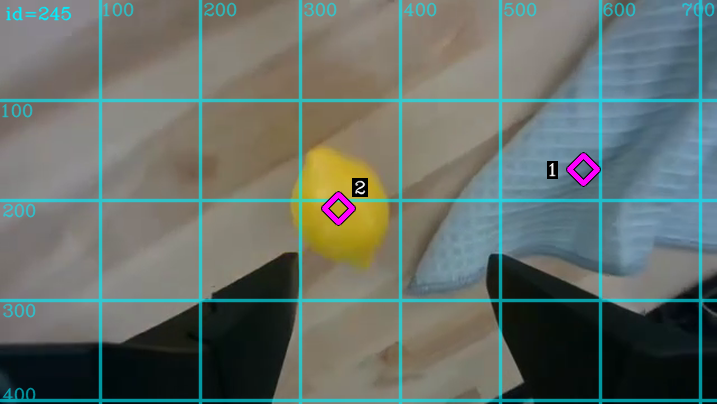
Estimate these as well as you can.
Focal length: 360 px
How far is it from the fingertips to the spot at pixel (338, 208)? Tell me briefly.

0.051 metres, roughly.

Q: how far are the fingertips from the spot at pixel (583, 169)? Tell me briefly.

0.144 metres.

